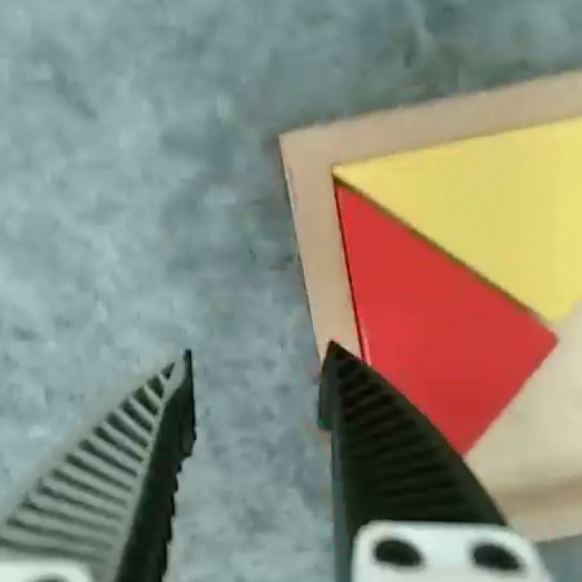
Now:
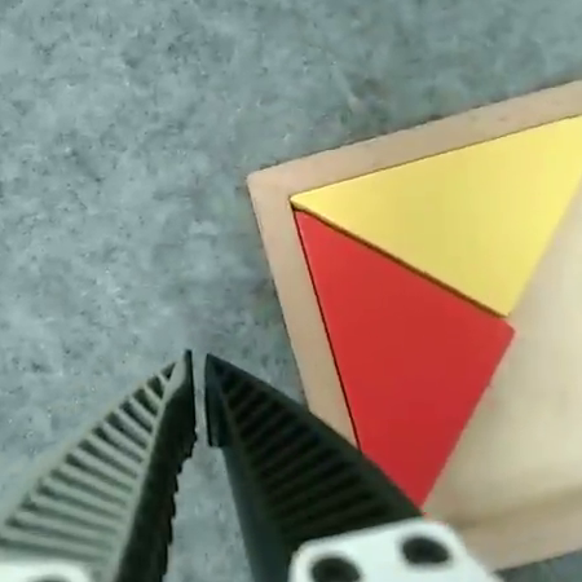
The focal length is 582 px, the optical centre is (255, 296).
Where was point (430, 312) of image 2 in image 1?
[471, 313]
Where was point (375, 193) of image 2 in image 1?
[434, 168]
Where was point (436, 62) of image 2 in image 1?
out of view
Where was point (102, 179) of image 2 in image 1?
[95, 113]
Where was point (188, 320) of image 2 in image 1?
[198, 294]
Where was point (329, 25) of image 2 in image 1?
out of view
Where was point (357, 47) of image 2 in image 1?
out of view
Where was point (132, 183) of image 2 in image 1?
[133, 122]
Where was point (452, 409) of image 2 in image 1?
[474, 412]
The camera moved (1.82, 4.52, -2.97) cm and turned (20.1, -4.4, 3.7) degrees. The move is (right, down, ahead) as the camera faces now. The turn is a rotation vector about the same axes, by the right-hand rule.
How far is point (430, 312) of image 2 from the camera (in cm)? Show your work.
In image 1: (471, 313)
Lens distortion: small
With the camera's turn undone = (471, 313) rotated by (-20.1, 4.4, -3.7) degrees = (550, 515)
Disparity in y = 515 - 312 = 203 px
Pixels from centre = 515 - 296 = 219 px
Depth = (focal length × move down - pixels from centre × move ahead) / disparity = (582 × 4.52 - 219 × (-2.97)) / 203 = (2630.64 - (-650.43)) / 203 = 3281.07 / 203 = 16.2 cm
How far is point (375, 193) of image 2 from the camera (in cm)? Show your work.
In image 1: (434, 168)
Lens distortion: small
With the camera's turn undone = (434, 168) rotated by (-20.1, 4.4, -3.7) degrees = (479, 361)
Disparity in y = 361 - 193 = 168 px
Pixels from centre = 361 - 296 = 65 px
Depth = (focal length × move down - pixels from centre × move ahead) / disparity = (582 × 4.52 - 65 × (-2.97)) / 168 = (2630.64 - (-193.05)) / 168 = 2823.69 / 168 = 16.8 cm
